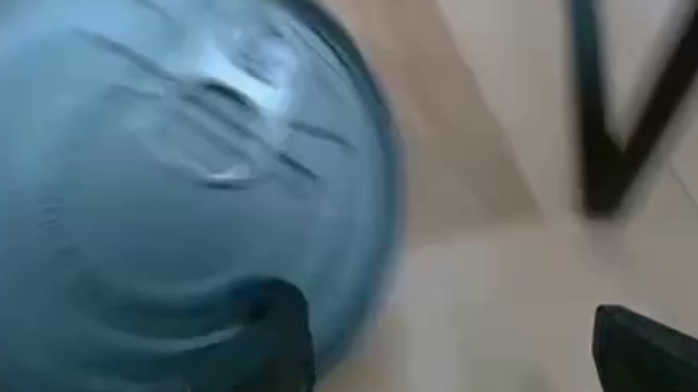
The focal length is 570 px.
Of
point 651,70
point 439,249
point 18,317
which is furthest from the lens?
point 651,70

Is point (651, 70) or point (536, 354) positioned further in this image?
point (651, 70)

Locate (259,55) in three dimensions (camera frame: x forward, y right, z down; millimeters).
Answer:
(105, -15, -25)

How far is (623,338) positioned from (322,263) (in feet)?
0.176

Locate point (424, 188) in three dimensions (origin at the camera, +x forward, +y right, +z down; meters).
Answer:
(0.140, 0.019, -0.002)

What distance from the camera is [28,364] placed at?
0.097m

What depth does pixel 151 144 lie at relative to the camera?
0.101 m

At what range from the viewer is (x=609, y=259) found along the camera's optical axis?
12.8 centimetres

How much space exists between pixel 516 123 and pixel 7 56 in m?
0.113

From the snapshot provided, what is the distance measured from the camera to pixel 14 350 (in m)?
0.097

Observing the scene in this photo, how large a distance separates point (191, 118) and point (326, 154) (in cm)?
2.4

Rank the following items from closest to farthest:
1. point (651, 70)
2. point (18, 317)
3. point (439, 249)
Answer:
point (18, 317) < point (439, 249) < point (651, 70)

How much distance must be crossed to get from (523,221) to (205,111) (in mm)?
77

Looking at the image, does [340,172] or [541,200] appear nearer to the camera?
[340,172]

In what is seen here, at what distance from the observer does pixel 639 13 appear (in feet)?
0.571

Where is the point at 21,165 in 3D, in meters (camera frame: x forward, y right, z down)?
(0.100, -0.054, -0.005)

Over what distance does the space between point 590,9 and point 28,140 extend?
157mm

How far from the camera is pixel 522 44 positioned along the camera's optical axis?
6.58 inches

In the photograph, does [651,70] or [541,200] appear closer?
[541,200]

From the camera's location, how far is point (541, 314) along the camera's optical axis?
122 mm

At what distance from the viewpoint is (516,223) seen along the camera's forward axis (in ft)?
0.441

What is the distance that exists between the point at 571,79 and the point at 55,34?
0.127m

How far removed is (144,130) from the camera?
0.102 m
